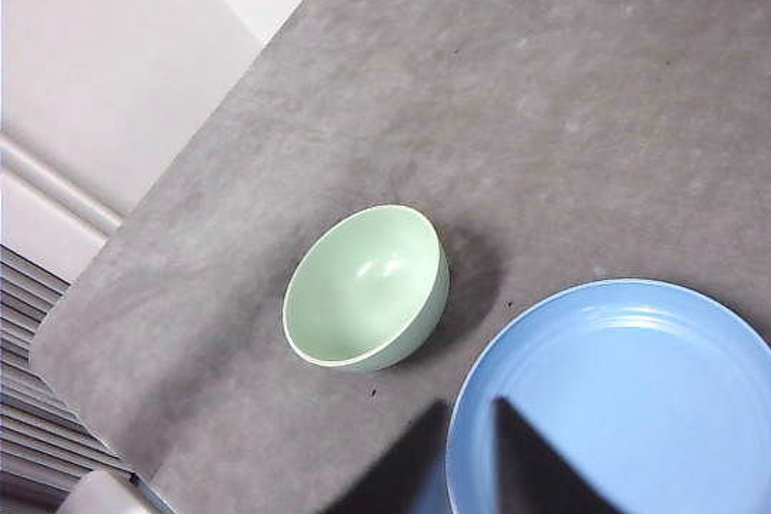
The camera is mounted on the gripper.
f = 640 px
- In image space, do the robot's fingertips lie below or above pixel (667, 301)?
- below
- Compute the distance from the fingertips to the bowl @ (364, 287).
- about 42.0 centimeters
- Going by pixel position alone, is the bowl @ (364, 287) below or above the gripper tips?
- above
